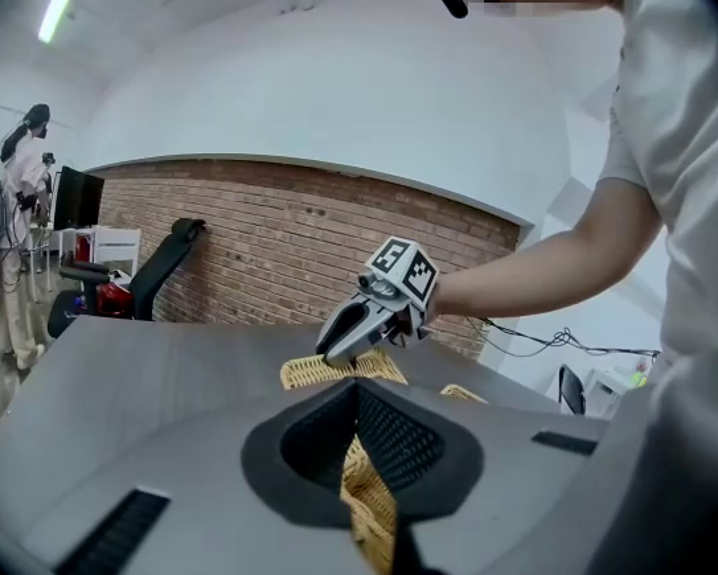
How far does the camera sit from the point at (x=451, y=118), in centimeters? 71.9 cm
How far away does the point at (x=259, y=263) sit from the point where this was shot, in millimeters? 1049 mm
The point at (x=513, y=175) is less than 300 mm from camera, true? no
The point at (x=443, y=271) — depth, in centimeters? 97.2 cm
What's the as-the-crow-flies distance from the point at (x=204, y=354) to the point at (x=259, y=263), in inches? 30.8 in
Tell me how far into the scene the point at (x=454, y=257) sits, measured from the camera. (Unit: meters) 0.954 m
